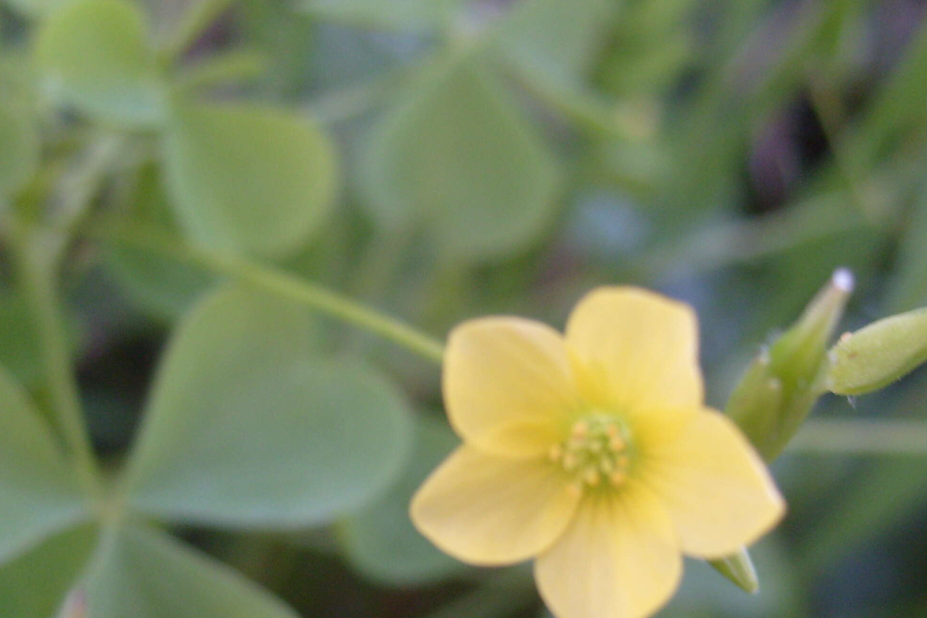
At what distance from the camera does the yellow flower at (592, 460) appear? I need it in inches. -> 1.9 inches
How far off is pixel (235, 437) from whoever took this picture? I need it in inches. -> 2.4 inches
From this vantage point, how far off is pixel (490, 207)? I need it in inches. -> 2.9 inches
How far is pixel (213, 434) from me, looking through this camera? I need it in inches. -> 2.4 inches
